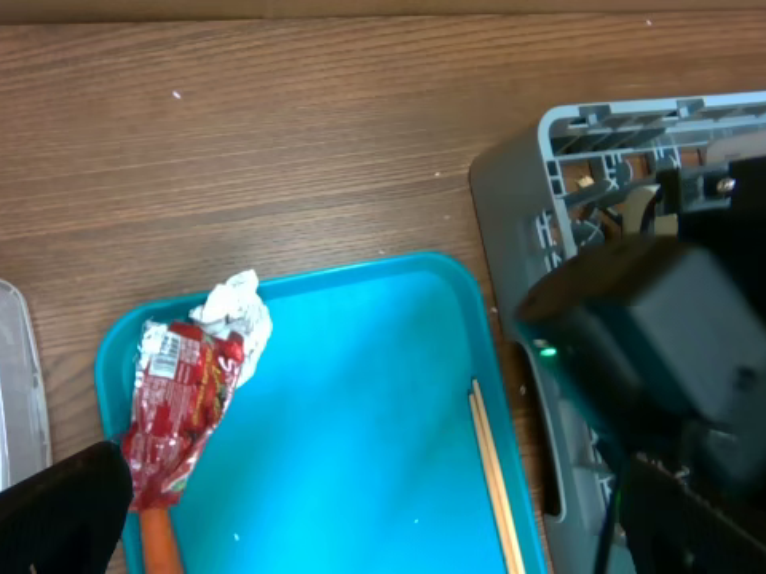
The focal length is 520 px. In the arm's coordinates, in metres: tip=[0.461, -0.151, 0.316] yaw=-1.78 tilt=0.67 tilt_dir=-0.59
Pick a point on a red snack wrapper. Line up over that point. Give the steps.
Red snack wrapper: pixel (192, 361)
Going straight down, the gripper lands at: (255, 395)
Gap right in the image ≈ -0.047 m
Gap up in the image ≈ 0.025 m
Image right, in the arm's axes = (cos(yaw), sin(yaw)) = (cos(-1.78), sin(-1.78)) = (-0.208, -0.978)
Image up, in the arm's axes = (-sin(yaw), cos(yaw)) = (0.978, -0.208)
Move = gap right × image right + gap up × image up = -0.047 × (-0.208, -0.978) + 0.025 × (0.978, -0.208) = (0.034, 0.041) m
Goal = tip + move = (0.461, -0.151) + (0.034, 0.041) = (0.495, -0.110) m
Length of the move = √(0.034² + 0.041²) = 0.053 m
Lined up already (within 0.02 m)? 0.053 ≥ 0.02, so no
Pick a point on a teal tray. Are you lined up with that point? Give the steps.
Teal tray: pixel (337, 487)
Going straight down, the gripper lands at: (255, 395)
Gap right in the image ≈ 0.065 m
Gap up in the image ≈ -0.070 m
Image right, in the arm's axes = (cos(yaw), sin(yaw)) = (cos(-1.78), sin(-1.78)) = (-0.208, -0.978)
Image up, in the arm's axes = (-sin(yaw), cos(yaw)) = (0.978, -0.208)
Move = gap right × image right + gap up × image up = 0.065 × (-0.208, -0.978) + (-0.070) × (0.978, -0.208) = (-0.082, -0.049) m
Goal = tip + move = (0.461, -0.151) + (-0.082, -0.049) = (0.379, -0.200) m
Length of the move = √((-0.082)² + (-0.049)²) = 0.096 m
Lined up (within 0.02 m)? 0.096 ≥ 0.02, so no
